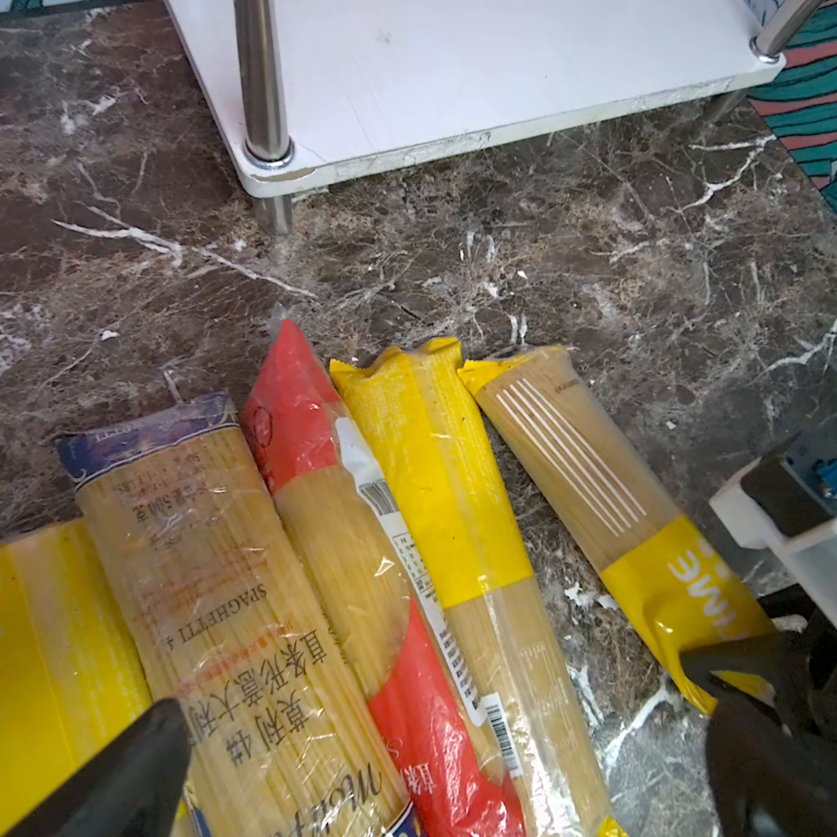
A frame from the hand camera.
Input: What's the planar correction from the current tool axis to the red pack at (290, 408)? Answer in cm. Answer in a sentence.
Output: The gripper should go 7.5 centimeters left and 2.8 centimeters down.
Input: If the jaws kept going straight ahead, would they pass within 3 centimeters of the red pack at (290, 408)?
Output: No
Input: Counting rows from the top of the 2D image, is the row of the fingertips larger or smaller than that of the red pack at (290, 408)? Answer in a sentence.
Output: The row number is larger for the fingertips.
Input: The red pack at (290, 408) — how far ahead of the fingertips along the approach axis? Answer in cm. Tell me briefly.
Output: 18.6 centimeters forward.
